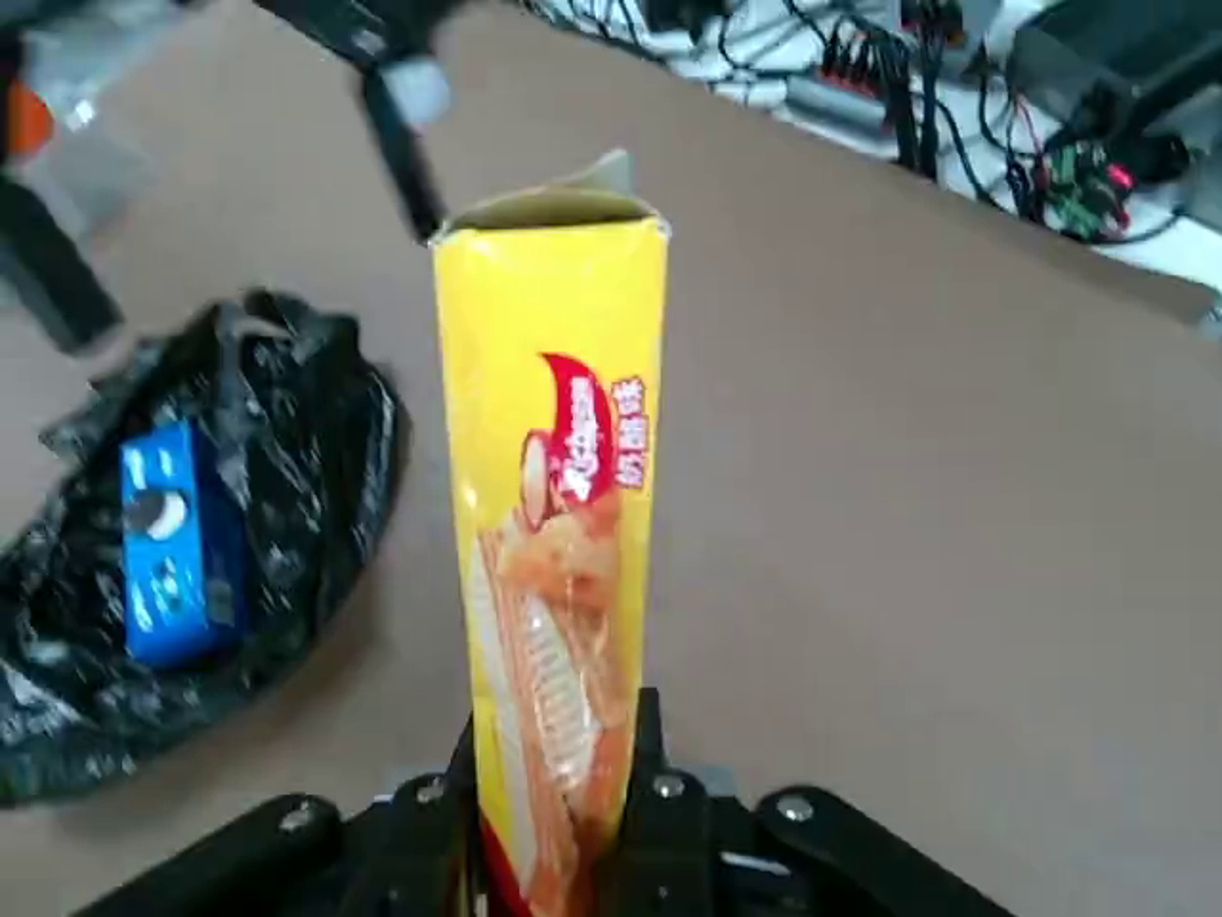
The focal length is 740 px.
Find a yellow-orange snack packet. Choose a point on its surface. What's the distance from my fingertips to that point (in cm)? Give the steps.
Where the fingertips would meet: pixel (573, 721), depth ≈ 15.6 cm
Yellow-orange snack packet: pixel (554, 268), depth ≈ 8.0 cm
Forward = object depth - fingertip depth = 8.0 - 15.6 = -7.6 cm
Right of the fingertips ≈ 0.2 cm
Down from the fingertips ≈ -7.5 cm
Distance = √(forward² + right² + down²) = √((-7.6)² + 0.2² + (-7.5)²) = 10.7 cm
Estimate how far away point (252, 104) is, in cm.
83.8
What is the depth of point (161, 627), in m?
0.51
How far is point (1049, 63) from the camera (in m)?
0.60
